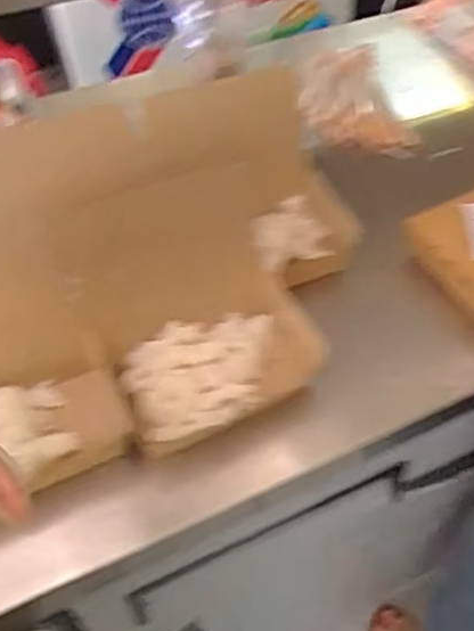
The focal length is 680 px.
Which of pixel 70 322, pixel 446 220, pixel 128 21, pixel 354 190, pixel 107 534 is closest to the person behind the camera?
pixel 107 534

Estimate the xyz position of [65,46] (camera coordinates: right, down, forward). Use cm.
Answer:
(-46.1, -73.0, 185.6)

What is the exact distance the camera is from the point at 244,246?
0.699m

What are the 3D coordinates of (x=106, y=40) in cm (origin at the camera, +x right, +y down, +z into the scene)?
(-33.2, -70.7, 175.0)

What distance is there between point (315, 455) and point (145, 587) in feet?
0.651

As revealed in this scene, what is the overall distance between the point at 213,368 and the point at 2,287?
0.207 metres

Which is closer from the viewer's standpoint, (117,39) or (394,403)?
(394,403)

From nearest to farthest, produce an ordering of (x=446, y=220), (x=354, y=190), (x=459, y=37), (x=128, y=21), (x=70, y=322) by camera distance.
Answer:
(x=70, y=322) < (x=446, y=220) < (x=354, y=190) < (x=459, y=37) < (x=128, y=21)

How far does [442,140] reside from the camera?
90.4cm

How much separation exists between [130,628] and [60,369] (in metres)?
0.275

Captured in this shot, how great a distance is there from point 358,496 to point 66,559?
31.6 cm

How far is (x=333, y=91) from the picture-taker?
976 millimetres

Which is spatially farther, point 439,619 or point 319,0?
point 319,0

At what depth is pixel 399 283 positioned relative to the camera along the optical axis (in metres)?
0.782

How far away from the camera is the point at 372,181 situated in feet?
2.929

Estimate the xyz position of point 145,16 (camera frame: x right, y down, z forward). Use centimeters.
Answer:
(-21.5, -70.5, 159.4)

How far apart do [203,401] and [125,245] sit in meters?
0.167

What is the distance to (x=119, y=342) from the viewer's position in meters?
0.673

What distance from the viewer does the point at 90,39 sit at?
5.835 feet

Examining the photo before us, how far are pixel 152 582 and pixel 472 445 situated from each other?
0.386m

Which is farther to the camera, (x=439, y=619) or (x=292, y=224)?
(x=439, y=619)

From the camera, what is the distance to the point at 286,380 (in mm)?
664

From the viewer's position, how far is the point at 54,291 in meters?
0.657
